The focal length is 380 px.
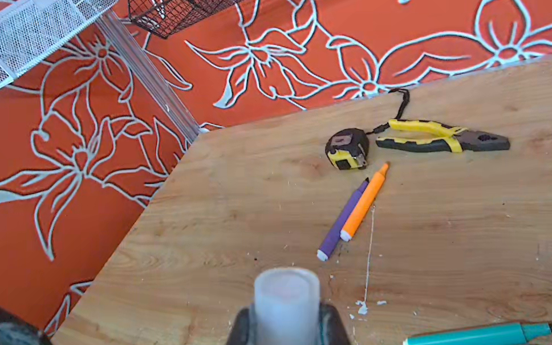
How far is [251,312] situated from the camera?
91 mm

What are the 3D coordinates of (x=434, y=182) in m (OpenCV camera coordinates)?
(0.198, 0.009, 0.480)

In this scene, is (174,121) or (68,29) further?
(174,121)

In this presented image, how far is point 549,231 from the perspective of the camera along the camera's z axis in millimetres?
369

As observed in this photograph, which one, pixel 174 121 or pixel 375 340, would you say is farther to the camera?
pixel 174 121

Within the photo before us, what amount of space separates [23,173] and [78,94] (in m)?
0.181

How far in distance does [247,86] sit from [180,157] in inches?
11.28

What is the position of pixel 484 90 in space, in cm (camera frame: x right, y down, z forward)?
(30.2, -11.2, 53.3)

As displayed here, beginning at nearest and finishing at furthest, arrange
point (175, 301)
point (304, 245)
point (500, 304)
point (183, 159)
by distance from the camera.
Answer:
point (500, 304) < point (304, 245) < point (175, 301) < point (183, 159)

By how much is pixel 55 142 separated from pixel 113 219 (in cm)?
19.5

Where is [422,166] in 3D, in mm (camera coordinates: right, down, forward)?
(194, -10, 506)

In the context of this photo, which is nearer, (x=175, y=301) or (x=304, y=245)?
(x=304, y=245)

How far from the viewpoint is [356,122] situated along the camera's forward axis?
0.653 metres

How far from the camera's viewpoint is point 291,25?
68.4 centimetres

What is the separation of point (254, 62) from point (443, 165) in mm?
446

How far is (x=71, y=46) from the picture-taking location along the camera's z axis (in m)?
0.802

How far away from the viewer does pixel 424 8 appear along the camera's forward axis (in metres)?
0.561

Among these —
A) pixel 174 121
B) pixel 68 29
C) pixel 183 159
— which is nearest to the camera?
pixel 68 29

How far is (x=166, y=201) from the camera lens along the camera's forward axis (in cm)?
82.9

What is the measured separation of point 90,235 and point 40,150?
0.623 feet

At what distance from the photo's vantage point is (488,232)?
1.317 feet

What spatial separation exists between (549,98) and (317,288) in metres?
0.512

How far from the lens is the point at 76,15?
0.674m
